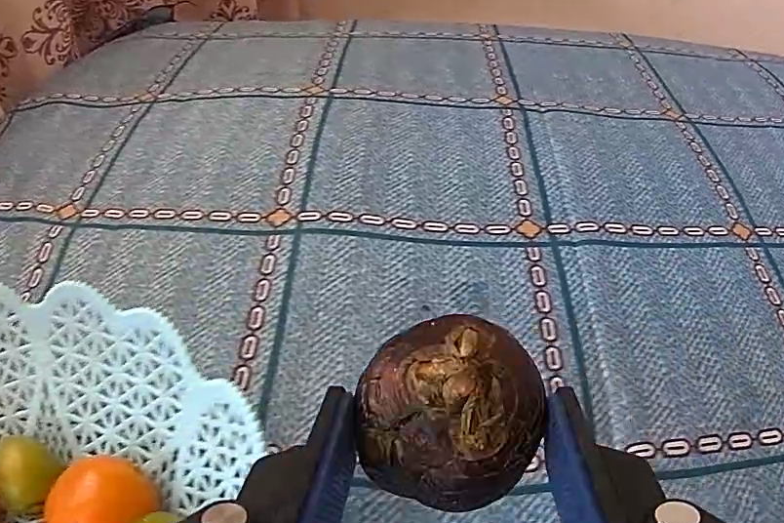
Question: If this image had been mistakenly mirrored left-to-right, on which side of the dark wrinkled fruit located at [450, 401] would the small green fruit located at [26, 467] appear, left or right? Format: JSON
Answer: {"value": "right"}

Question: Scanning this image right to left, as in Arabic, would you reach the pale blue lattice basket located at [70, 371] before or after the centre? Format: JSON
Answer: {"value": "after"}

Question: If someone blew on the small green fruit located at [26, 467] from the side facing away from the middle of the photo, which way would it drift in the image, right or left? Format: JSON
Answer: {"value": "right"}

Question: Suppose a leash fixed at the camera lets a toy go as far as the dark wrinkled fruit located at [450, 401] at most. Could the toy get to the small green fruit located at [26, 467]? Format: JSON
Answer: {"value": "no"}

